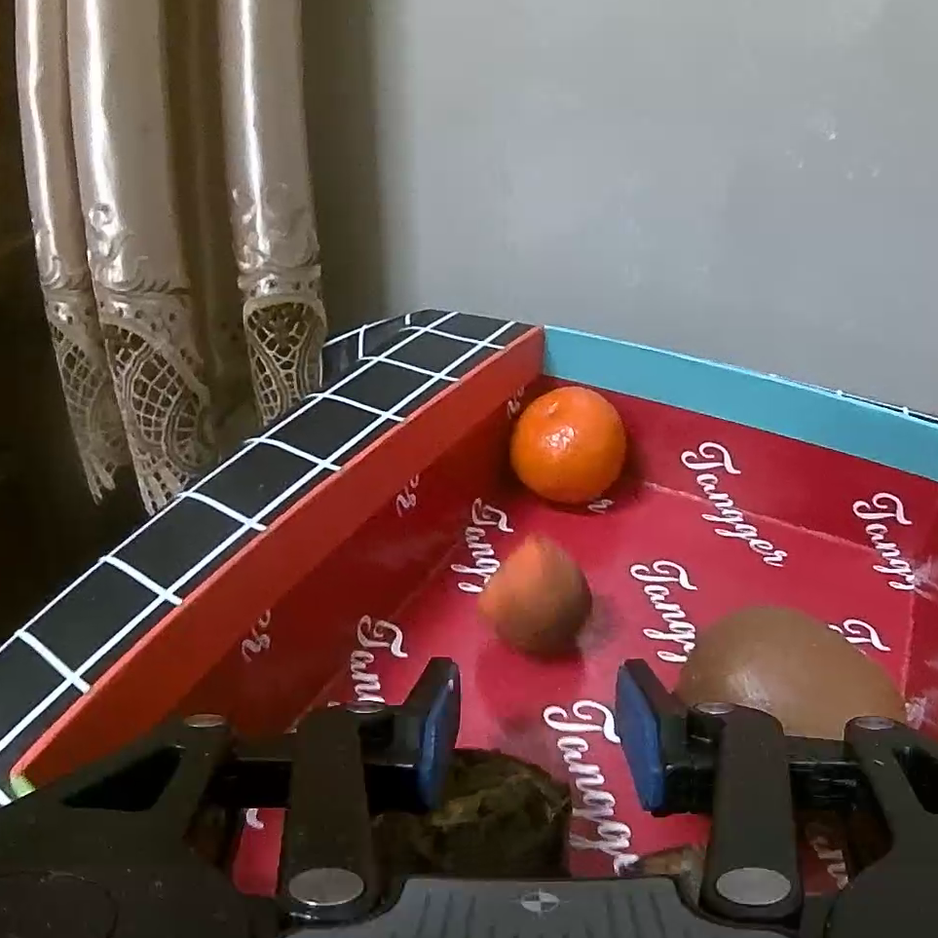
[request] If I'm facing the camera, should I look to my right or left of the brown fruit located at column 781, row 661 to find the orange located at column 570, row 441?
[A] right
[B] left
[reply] A
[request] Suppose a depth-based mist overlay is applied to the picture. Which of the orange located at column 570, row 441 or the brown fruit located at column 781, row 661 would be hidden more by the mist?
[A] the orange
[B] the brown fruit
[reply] A
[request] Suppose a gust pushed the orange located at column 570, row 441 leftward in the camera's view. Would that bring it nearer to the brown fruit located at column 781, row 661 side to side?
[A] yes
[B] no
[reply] B
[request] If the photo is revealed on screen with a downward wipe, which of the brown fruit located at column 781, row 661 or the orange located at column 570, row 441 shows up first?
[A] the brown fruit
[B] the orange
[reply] B
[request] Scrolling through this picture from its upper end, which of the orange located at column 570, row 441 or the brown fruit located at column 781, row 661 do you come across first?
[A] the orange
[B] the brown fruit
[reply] A
